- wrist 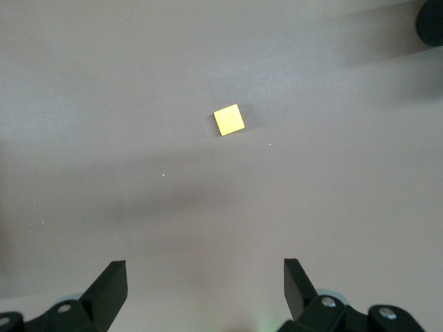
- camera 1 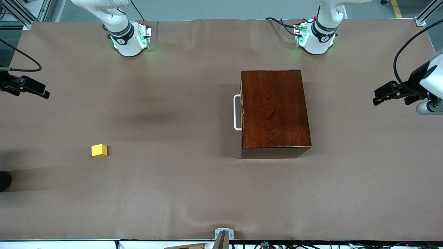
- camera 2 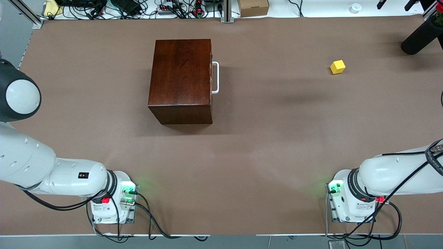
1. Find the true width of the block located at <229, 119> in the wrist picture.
That'd be about 52 mm.
